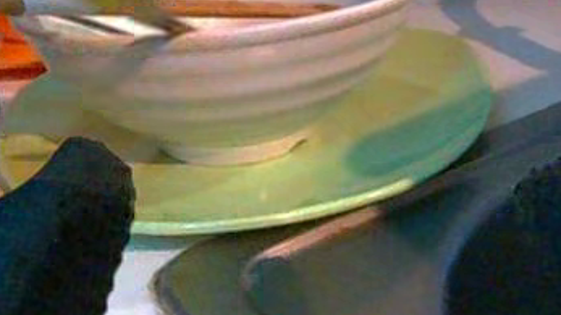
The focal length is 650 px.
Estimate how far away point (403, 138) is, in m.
0.256
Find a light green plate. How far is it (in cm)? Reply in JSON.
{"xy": [421, 110], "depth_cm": 28.0}
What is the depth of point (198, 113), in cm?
21.3
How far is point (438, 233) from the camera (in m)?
0.224
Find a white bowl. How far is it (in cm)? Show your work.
Position in the image: (233, 91)
Endpoints: (54, 77), (392, 43)
Span in the image = sqrt((392 - 54)^2 + (77 - 43)^2) = 340 px
Physical span ≈ 11.7 cm
Distance from the camera = focal length * physical span / span in the image = 650 * 11.7 / 340 = 22.4 cm
